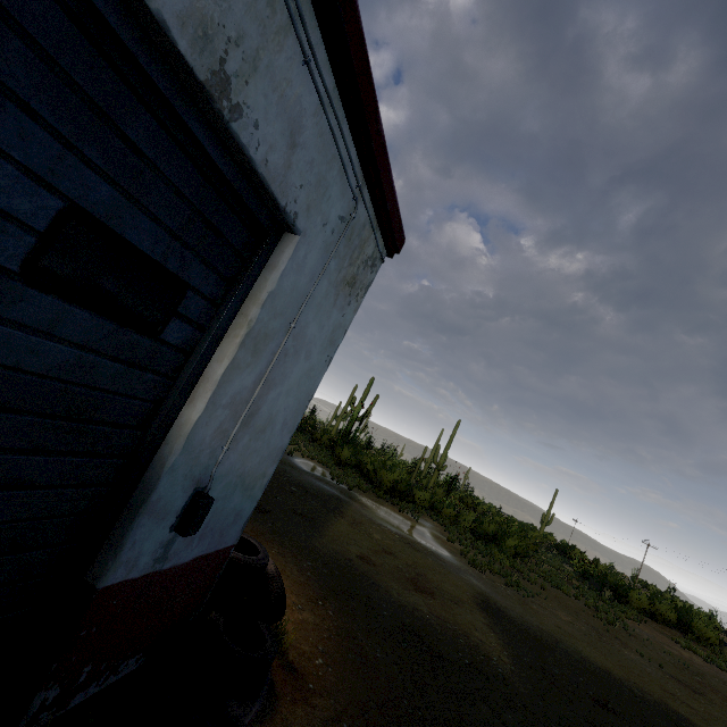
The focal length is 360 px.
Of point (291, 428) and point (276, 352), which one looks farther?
point (291, 428)

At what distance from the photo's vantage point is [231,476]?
279cm

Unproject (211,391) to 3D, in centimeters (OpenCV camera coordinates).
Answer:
(-93, 17, 222)

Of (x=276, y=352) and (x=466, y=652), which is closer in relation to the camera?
(x=276, y=352)

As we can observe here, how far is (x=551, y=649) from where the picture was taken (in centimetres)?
869

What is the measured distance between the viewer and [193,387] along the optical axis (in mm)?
2236

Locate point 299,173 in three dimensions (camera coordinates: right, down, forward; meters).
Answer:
(-0.38, -1.13, 2.16)

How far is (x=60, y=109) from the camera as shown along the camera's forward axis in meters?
1.25

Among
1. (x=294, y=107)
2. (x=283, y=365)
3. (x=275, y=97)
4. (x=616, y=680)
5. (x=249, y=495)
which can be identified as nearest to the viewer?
(x=275, y=97)

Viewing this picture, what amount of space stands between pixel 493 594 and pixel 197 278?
12.8 metres

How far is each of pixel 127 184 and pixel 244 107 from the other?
0.63m

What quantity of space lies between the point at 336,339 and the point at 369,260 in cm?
82

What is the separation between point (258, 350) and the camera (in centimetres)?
248

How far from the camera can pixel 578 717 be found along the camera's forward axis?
5934 mm

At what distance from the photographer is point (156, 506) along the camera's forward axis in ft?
7.15

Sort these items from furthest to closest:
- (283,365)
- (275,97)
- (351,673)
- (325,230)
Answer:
(351,673) > (283,365) > (325,230) > (275,97)

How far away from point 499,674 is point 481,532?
18838mm

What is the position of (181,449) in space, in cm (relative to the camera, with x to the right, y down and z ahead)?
(-109, 51, 218)

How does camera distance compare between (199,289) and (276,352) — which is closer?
(199,289)

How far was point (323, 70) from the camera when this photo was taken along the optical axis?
202 centimetres

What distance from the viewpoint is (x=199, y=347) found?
220 cm

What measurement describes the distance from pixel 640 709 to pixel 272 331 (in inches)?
447

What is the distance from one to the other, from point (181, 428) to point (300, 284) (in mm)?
1235
